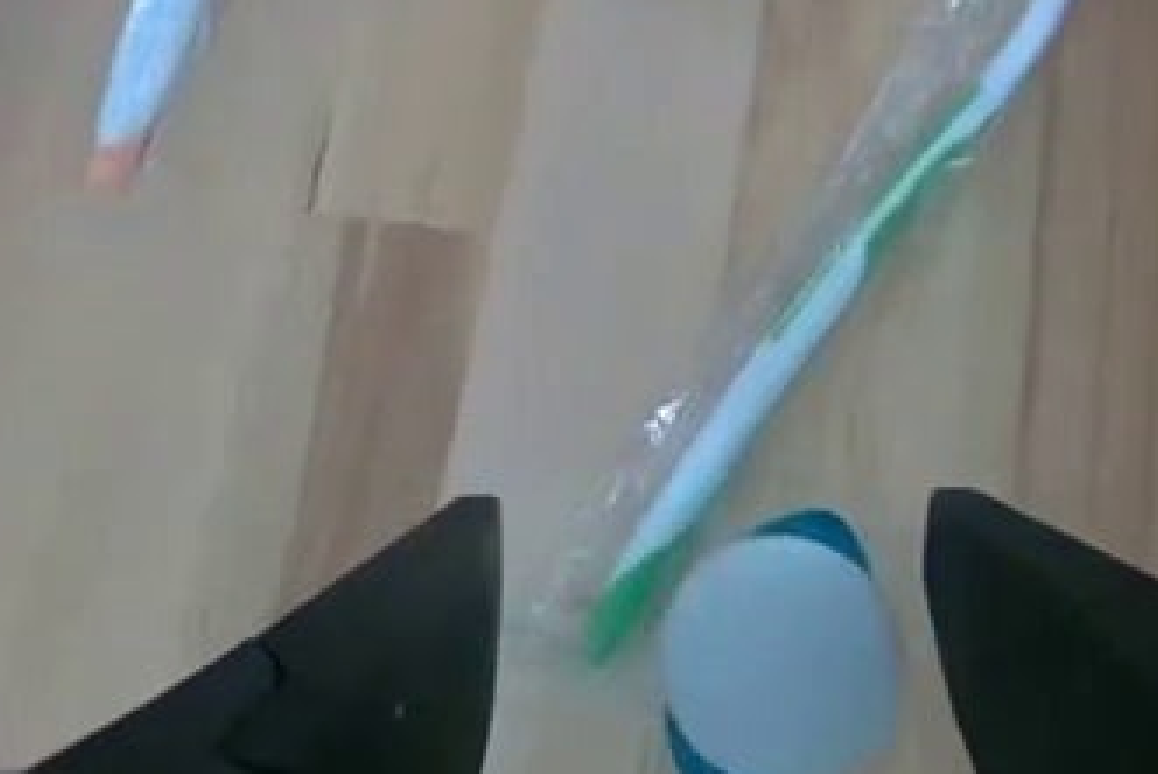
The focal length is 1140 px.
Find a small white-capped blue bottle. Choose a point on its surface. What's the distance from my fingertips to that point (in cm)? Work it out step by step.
Where the fingertips would meet: at (728, 524), depth ≈ 11.0 cm
Small white-capped blue bottle: at (774, 667), depth ≈ 10.8 cm
Forward = object depth - fingertip depth = 10.8 - 11.0 = -0.2 cm
Right of the fingertips ≈ 0.4 cm
Down from the fingertips ≈ 1.4 cm
Straight-line distance = √(forward² + right² + down²) = √((-0.2)² + 0.4² + 1.4²) = 1.5 cm
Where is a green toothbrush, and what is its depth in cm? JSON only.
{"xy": [886, 218], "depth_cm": 19.9}
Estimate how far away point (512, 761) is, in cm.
19.1
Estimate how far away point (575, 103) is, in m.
0.221
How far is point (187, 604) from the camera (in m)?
0.207
